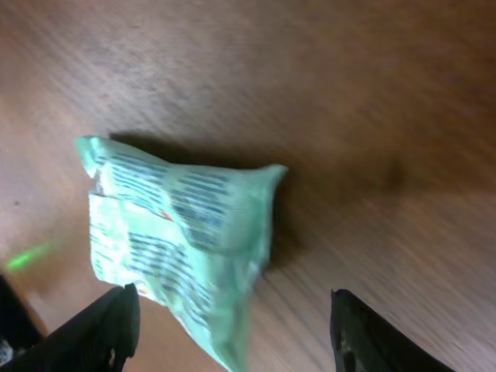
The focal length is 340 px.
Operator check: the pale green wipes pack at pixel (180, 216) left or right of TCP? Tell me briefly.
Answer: Left for the pale green wipes pack.
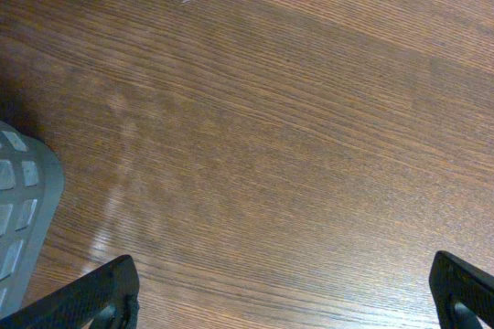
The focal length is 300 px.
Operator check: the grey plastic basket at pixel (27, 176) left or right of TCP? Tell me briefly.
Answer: Left for the grey plastic basket.
